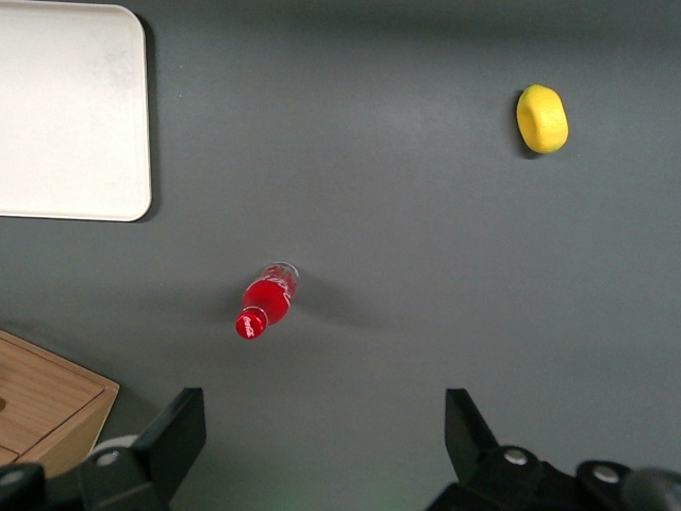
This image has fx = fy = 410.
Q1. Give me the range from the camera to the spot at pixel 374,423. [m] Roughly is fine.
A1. 0.61m.

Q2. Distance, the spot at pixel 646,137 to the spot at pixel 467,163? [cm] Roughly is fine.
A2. 24cm.

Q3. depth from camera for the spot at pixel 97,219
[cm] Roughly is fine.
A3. 56cm.

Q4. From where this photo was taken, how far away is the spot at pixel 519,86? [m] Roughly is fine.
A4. 0.52m.

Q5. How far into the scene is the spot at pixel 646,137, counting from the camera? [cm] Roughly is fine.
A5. 54cm.

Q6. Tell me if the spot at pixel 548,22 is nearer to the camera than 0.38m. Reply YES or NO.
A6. NO.

